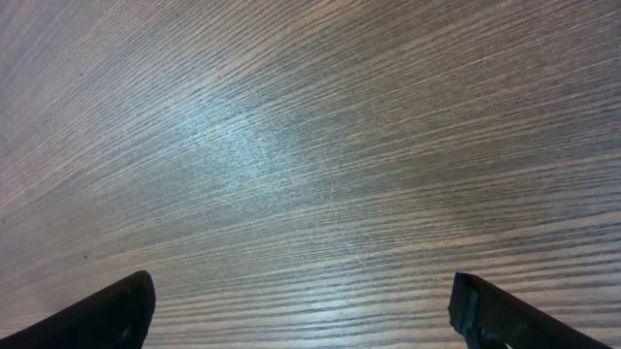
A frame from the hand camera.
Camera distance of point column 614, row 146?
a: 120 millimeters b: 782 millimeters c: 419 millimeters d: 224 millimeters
a

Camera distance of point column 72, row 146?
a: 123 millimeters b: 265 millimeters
b

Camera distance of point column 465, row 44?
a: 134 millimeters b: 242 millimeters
a

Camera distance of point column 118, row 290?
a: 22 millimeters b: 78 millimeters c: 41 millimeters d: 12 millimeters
b

